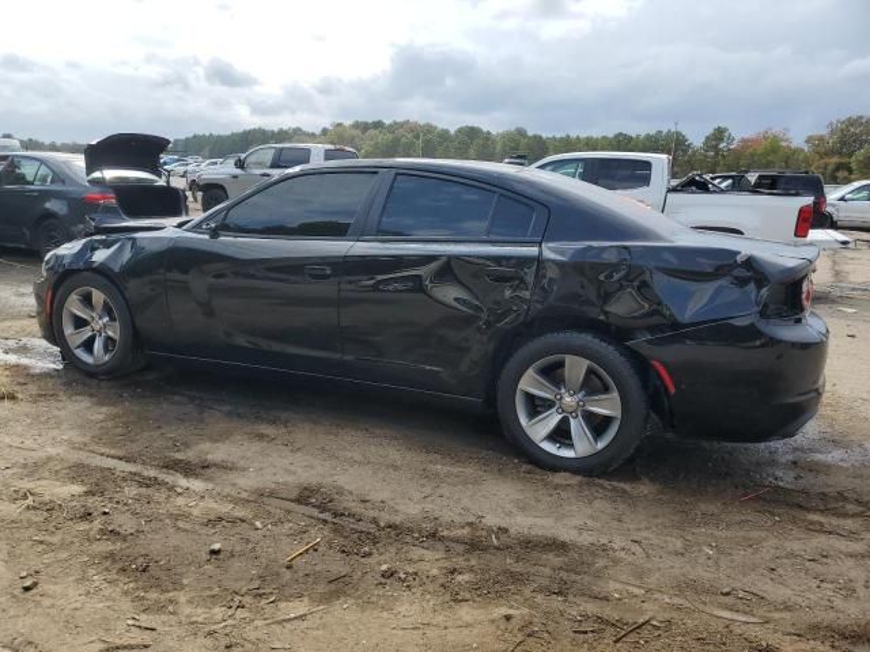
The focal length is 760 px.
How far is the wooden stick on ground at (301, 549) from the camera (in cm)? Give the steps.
Endpoints: (285, 562), (321, 538)
True size ≈ 17.6 cm
Apparent size = sqrt((321 - 285)^2 + (562 - 538)^2) = 43 px
Distance = focal length * true size / apparent size = 760 * 17.6 / 43 = 311.1 cm
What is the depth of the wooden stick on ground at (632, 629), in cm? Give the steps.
Endpoints: (612, 641), (652, 617)
True size ≈ 16.0 cm
Apparent size = sqrt((652 - 612)^2 + (641 - 617)^2) = 47 px
Distance = focal length * true size / apparent size = 760 * 16.0 / 47 = 258.7 cm
